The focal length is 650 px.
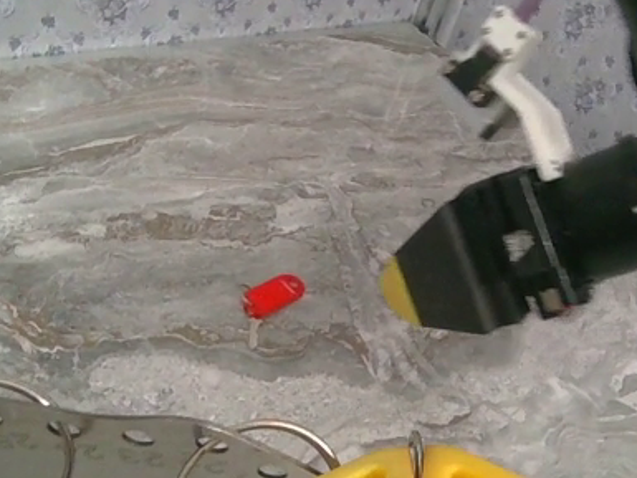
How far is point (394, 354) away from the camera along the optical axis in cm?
43.1

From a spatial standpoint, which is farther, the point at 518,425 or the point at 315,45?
the point at 315,45

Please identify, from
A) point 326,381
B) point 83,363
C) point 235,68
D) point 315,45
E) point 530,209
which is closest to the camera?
point 530,209

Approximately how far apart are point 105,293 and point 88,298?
0.033ft

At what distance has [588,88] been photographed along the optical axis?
74.1 centimetres

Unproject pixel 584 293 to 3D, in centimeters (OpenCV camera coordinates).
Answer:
(11.4, 2.4, 26.6)

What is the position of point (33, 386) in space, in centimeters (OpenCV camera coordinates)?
(-14.9, 7.8, 36.2)

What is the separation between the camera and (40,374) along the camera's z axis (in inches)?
14.47

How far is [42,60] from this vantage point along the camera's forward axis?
0.58 metres

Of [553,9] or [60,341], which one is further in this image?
[553,9]

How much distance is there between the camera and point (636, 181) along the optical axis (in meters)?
0.24

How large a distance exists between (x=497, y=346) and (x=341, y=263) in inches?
5.05

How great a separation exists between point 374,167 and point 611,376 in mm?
264

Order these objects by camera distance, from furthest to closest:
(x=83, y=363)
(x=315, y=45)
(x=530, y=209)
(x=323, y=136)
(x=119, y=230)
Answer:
(x=315, y=45) → (x=323, y=136) → (x=119, y=230) → (x=83, y=363) → (x=530, y=209)

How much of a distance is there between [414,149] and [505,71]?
33.9 cm

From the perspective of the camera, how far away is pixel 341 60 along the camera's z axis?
0.70 metres

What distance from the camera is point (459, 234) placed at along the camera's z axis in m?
0.27

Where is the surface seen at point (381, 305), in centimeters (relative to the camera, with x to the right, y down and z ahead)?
(4.5, 4.7, 46.0)

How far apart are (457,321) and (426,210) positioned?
0.28 metres

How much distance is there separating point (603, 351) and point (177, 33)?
50.3cm

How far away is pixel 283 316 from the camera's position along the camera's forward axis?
433 millimetres

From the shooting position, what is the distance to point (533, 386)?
437 mm

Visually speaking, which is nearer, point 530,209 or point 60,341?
point 530,209
